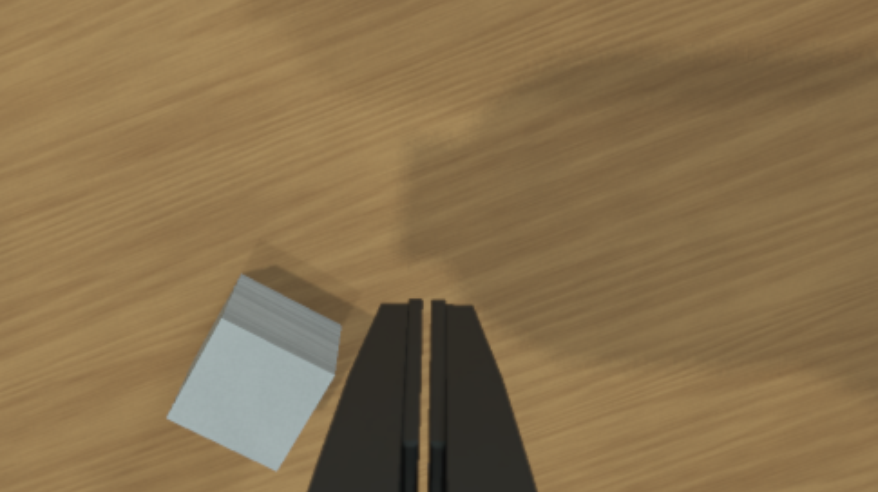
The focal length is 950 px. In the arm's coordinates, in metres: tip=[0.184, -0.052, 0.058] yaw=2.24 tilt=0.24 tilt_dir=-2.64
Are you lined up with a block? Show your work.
Block: at (257, 373)
Going straight down, the gripper lands at: (414, 180)
Gap right in the image ≈ -0.032 m
Gap up in the image ≈ -0.034 m
Image right, in the arm's axes = (cos(yaw), sin(yaw)) = (cos(2.24), sin(2.24)) = (-0.620, 0.784)
Image up, in the arm's axes = (-sin(yaw), cos(yaw)) = (-0.784, -0.620)
Move = gap right * image right + gap up * image up = -0.032 * (-0.620, 0.784) + (-0.034) * (-0.784, -0.620) = (0.046, -0.004) m
Target = tip + move = (0.184, -0.052) + (0.046, -0.004) = (0.230, -0.056) m
Distance to move = sqrt(0.046^2 + (-0.004)^2) = 0.046 m
Lined up (within 0.02 m)? 0.046 >= 0.02, so no
